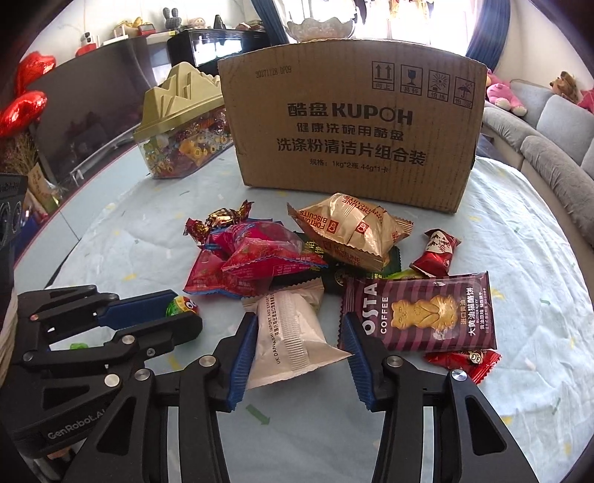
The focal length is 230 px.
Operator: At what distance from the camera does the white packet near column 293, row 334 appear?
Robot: I'd say 3.7 in.
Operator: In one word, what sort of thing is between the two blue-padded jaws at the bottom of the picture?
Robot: Packet
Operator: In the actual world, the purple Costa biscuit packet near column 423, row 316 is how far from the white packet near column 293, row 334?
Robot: Roughly 2.8 in in a straight line.
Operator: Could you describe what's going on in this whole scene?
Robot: A pile of wrapped snacks and sweets sits on a table with a pale blue cover, in front of a brown box and a clear tub with a yellowish lid. Black gripper jaws with blue pads reach in from the bottom and the left. Behind the table is a living room with a grey sofa, soft toys, a TV and red heart-shaped balloons.
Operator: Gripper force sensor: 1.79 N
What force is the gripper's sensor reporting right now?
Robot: The gripper's force sensor reads 1.79 N.
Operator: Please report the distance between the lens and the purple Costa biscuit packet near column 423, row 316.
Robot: Somewhere near 4.2 in.
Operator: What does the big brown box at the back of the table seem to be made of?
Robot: It seems to be made of cardboard.
